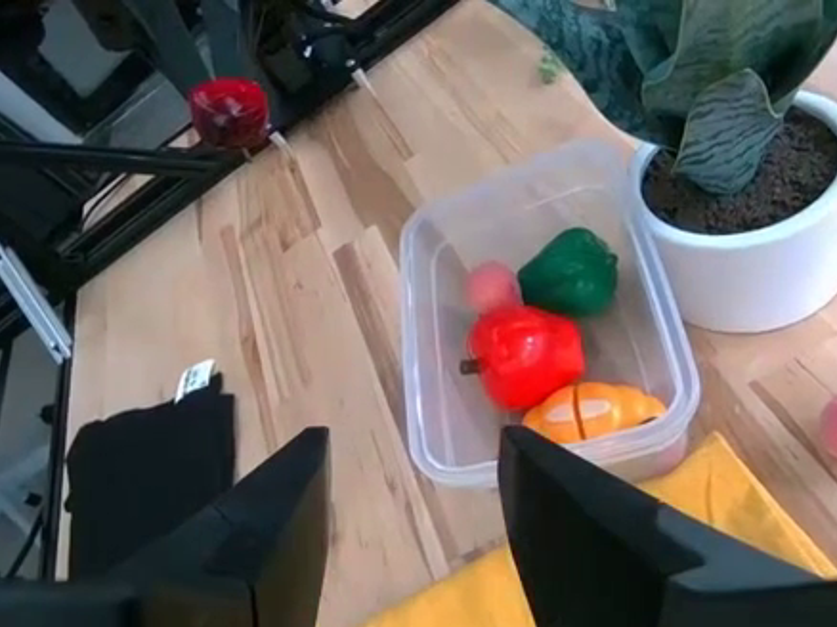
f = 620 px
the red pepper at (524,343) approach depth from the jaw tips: 20.3 cm
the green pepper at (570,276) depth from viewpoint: 33.8 cm
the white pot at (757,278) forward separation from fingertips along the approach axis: 17.4 cm
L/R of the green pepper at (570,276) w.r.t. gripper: right
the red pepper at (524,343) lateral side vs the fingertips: right
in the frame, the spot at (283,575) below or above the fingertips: below
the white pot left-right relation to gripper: right
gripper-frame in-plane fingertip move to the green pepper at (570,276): right 10.1 cm, then down 2.8 cm
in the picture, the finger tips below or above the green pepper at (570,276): below
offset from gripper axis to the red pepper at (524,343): right 7.1 cm, then down 5.5 cm
